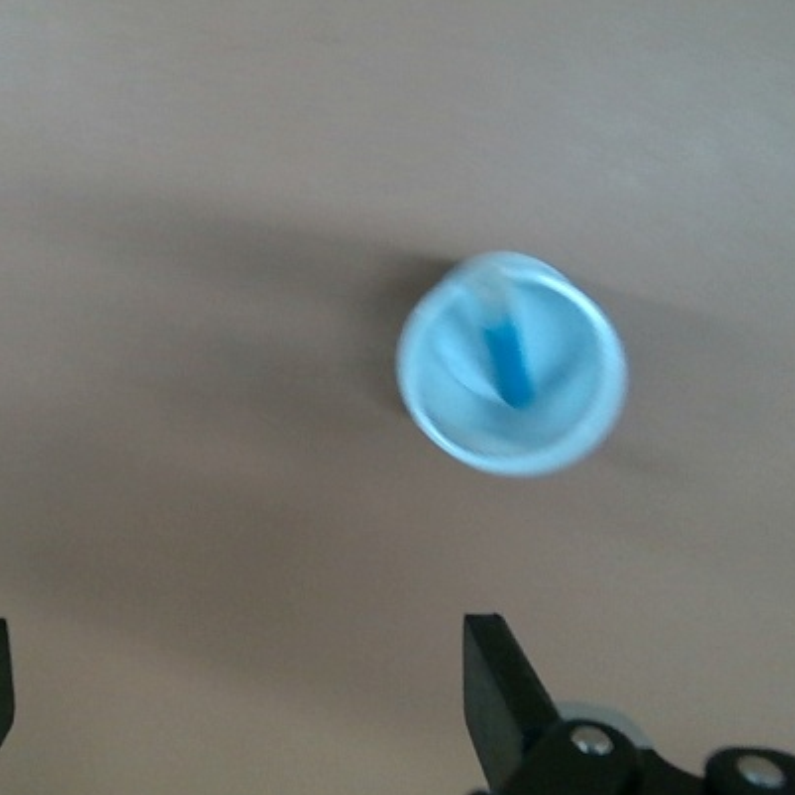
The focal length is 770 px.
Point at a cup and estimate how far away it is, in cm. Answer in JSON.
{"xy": [443, 407], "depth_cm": 37.5}
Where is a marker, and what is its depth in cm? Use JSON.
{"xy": [512, 361], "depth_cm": 37.3}
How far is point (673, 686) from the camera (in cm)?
42.7
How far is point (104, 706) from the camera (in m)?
0.550
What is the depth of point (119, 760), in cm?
55.5
